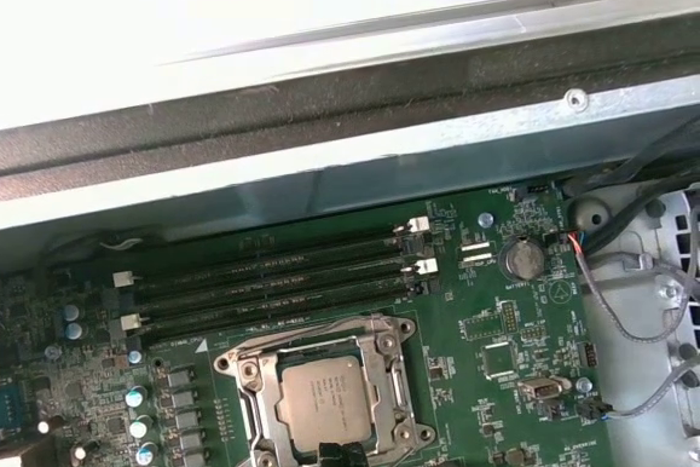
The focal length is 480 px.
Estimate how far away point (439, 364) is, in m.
0.244
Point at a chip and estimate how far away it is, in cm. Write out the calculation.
Position in the image: (325, 398)
Edge pixels: (278, 414), (365, 395)
Size in pixels = sqrt((365 - 278)**2 + (414 - 395)**2) = 89 px
Actual size ~ 4.4 cm
Distance from the camera = focal length * actual size / size in pixels = 480 * 4.4 / 89 = 23.7 cm
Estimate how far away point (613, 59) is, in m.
0.096
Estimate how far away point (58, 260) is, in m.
0.221
